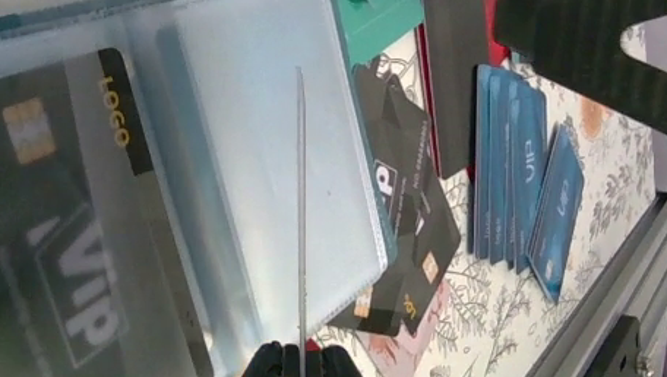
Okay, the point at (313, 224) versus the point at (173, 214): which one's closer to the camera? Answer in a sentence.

Depth-wise, of the point at (313, 224) and the point at (173, 214), the nearer is the point at (173, 214).

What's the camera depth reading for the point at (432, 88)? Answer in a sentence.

The estimated depth of the point at (432, 88) from the camera is 251mm.

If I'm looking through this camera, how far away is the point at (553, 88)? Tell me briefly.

The camera is separated from the point at (553, 88) by 362mm.

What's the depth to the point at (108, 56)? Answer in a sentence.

Seen from the camera, the point at (108, 56) lies at a depth of 129mm.

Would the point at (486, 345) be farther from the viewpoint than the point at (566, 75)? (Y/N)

Y

